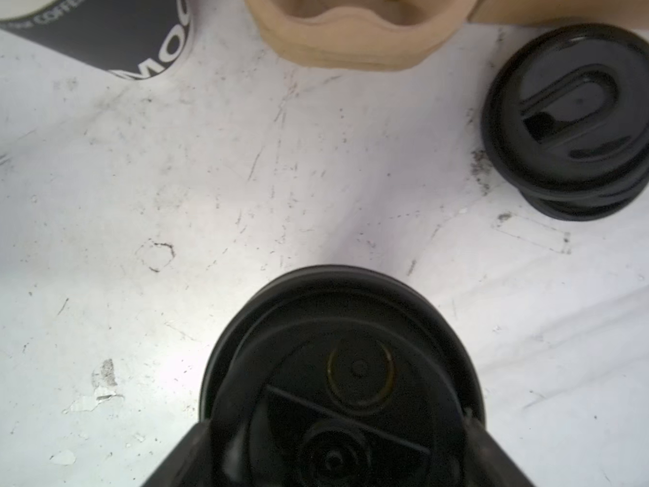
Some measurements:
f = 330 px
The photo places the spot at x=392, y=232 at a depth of 8.3 in.
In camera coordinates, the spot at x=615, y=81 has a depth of 6.3 in.
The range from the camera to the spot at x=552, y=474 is 8.8 in.
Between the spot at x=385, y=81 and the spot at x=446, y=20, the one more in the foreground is the spot at x=446, y=20.
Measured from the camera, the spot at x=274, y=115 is 8.1 in away.
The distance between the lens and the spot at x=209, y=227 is 8.4 in.
